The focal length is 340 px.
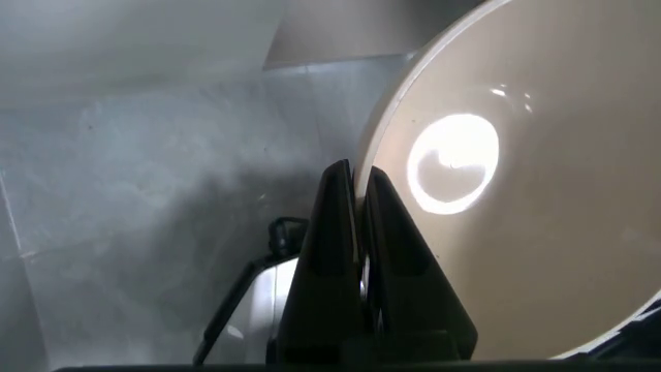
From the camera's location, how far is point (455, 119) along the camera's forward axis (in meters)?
0.15

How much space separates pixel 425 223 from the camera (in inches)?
6.26

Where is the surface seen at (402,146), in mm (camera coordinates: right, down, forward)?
(31, -18, 142)

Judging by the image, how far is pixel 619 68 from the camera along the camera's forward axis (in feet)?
0.43

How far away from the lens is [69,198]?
0.58 meters

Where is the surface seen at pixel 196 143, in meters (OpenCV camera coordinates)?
(-0.255, -0.088, 0.648)

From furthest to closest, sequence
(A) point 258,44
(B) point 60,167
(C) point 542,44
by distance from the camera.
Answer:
(B) point 60,167 → (A) point 258,44 → (C) point 542,44

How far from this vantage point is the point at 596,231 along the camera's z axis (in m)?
0.15

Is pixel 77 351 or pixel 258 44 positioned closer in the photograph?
pixel 258 44

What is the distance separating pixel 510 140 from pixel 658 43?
0.06m

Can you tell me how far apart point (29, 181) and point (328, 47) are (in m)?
0.56

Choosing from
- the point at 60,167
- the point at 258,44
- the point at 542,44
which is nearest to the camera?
the point at 542,44

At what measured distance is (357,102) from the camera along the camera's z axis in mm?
740

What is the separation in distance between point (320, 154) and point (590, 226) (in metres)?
0.59

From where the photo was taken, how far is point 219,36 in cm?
37.9

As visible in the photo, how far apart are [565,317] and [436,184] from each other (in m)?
0.08

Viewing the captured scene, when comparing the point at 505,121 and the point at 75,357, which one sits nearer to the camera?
the point at 505,121

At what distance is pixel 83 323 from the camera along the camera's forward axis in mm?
603

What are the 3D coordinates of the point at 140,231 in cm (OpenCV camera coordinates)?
(-35.0, 8.0, 62.3)

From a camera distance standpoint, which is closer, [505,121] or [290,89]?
[505,121]

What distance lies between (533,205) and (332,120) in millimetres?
593

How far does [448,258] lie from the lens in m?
0.16

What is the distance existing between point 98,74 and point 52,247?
35.9 cm
